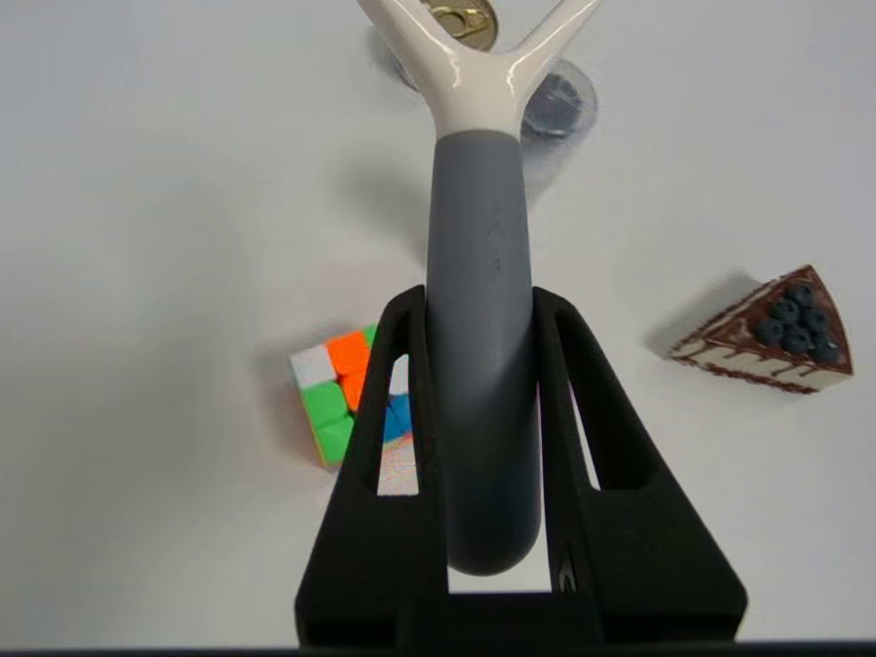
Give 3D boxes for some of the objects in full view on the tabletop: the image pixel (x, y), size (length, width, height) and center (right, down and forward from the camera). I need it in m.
1. chocolate cake slice: [789, 335], [0.088, 0.062, 0.054], [0.191, -0.001, 0.356] m

